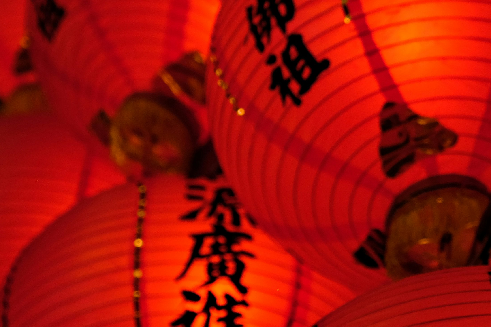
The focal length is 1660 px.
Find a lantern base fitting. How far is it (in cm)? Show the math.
Location: (434, 225)
Edges: (387, 272), (480, 182)
Apparent span = √((480 - 387)² + (272 - 182)²) = 129 px
Physical span ≈ 10.3 cm
Distance from the camera = focal length × physical span / apparent span = 1660 × 10.3 / 129 = 132.5 cm
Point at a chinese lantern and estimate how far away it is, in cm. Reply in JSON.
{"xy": [398, 70], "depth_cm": 128.5}
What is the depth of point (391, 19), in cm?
129.1
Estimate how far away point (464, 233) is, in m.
1.317
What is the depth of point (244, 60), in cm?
137.6
